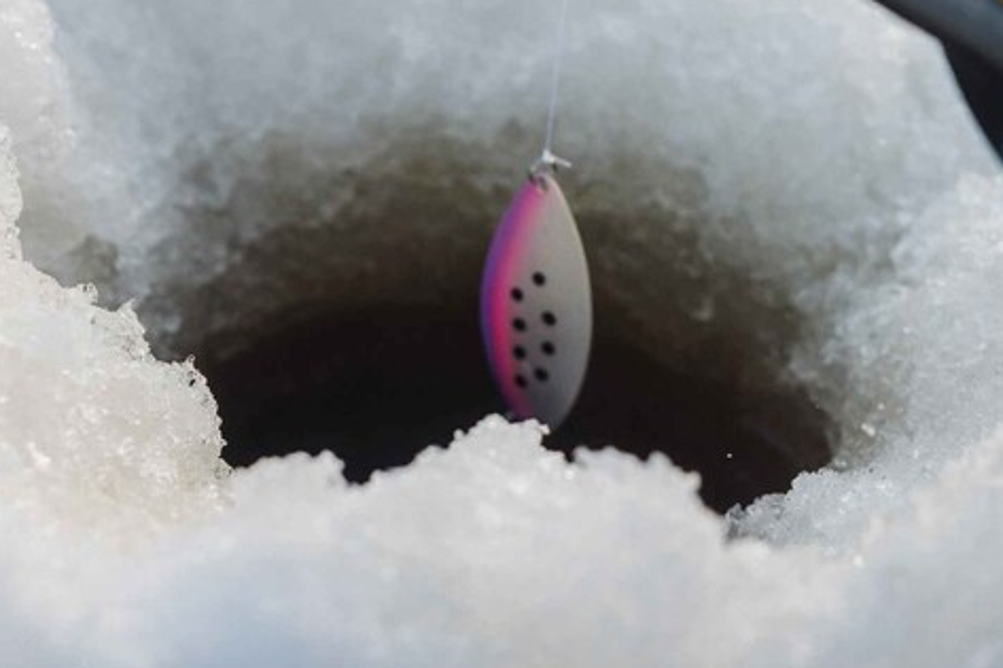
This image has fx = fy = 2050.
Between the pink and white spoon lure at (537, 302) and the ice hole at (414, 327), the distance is 0.09 metres.
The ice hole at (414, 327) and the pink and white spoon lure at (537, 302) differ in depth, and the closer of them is the pink and white spoon lure.
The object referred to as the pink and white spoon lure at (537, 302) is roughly 0.06 metres long.
